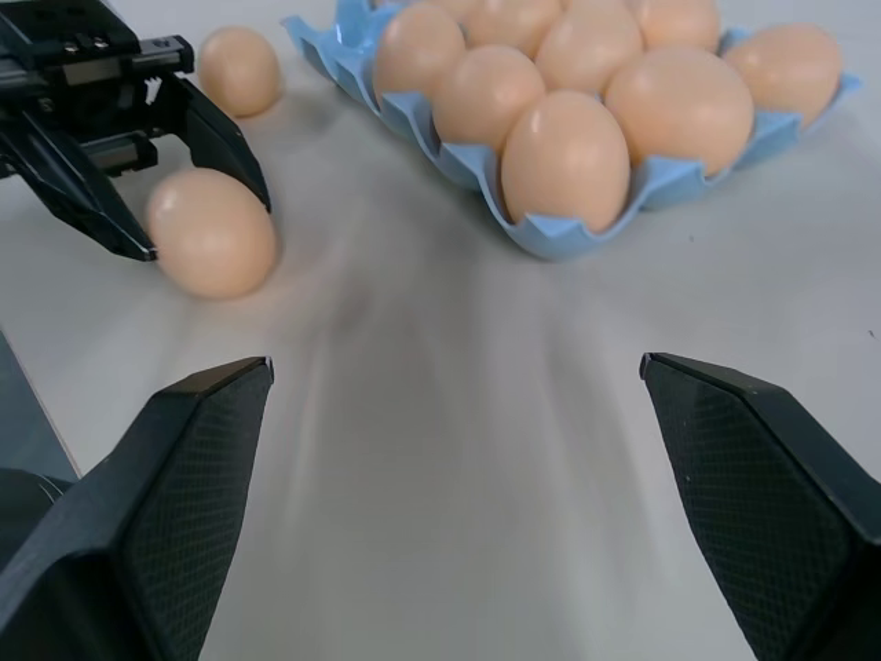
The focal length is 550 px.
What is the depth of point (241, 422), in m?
0.087
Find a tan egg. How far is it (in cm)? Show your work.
Position in the image: (209, 226)
Edge pixels: (191, 169), (233, 298)
Span in pixels = √((233 - 191)² + (298 - 169)²) = 136 px
Real span ≈ 4.6 cm
Distance from the camera = focal length · real span / span in pixels = 550 · 4.6 / 136 = 18.6 cm
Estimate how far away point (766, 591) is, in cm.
6.7
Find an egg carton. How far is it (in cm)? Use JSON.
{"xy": [457, 161], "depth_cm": 18.1}
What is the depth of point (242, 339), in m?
0.187
